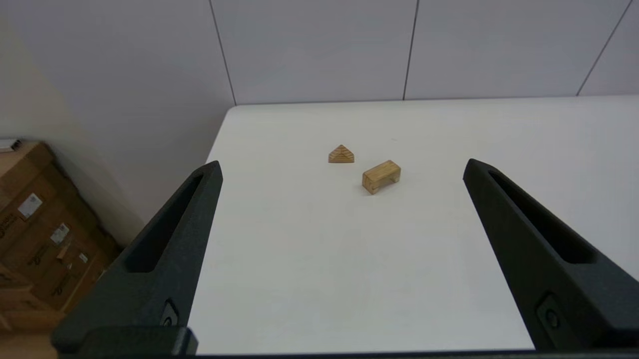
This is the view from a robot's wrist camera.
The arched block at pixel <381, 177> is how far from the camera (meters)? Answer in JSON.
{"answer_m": 0.53}
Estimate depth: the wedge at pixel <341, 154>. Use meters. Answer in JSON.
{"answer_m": 0.60}
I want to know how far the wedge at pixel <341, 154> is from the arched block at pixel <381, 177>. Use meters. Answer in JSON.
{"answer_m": 0.10}
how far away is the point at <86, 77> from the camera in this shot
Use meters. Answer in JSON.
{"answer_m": 0.72}
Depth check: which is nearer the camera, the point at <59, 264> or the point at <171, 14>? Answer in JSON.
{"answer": "point at <171, 14>"}
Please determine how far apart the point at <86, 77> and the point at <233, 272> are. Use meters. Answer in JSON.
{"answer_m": 0.62}
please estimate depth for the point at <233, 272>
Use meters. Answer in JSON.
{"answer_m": 0.44}
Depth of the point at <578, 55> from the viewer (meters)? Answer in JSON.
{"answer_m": 0.68}
